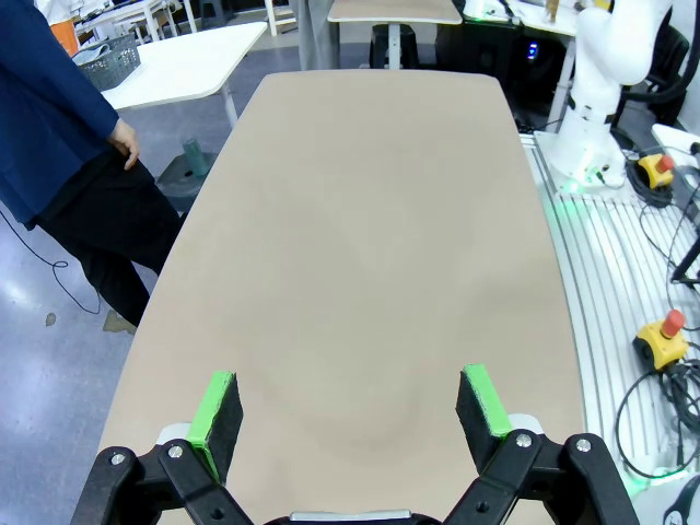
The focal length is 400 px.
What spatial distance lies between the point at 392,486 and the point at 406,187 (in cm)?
45.5

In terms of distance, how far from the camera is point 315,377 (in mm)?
461

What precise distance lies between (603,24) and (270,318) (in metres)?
0.762

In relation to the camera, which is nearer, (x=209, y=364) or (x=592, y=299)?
(x=209, y=364)

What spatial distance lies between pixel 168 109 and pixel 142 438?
2.911 meters

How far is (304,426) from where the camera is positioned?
0.426m

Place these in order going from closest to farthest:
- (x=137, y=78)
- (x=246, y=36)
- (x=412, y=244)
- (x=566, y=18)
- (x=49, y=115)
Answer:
(x=412, y=244)
(x=49, y=115)
(x=137, y=78)
(x=246, y=36)
(x=566, y=18)

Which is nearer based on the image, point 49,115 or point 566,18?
point 49,115

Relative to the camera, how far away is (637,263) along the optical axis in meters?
0.687

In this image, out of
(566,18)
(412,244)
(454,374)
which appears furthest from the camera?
(566,18)

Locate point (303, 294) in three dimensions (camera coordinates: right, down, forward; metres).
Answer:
(-0.061, 0.033, 0.532)

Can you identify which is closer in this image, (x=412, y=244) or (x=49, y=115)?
(x=412, y=244)

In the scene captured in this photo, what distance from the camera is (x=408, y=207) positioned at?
0.616 m

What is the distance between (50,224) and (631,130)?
3052 millimetres

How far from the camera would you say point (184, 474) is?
0.079m

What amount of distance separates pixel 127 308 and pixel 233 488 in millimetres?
1070

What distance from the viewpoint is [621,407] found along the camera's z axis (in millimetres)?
515

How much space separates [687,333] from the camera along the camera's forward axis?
22.70 inches

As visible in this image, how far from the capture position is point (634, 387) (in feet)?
1.756

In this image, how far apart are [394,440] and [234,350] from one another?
0.748 feet

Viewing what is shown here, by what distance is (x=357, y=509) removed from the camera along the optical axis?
366 mm

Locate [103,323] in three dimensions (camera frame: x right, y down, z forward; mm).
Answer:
(-1123, 243, 1570)

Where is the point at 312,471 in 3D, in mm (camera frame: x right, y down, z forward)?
(-39, 219, 393)
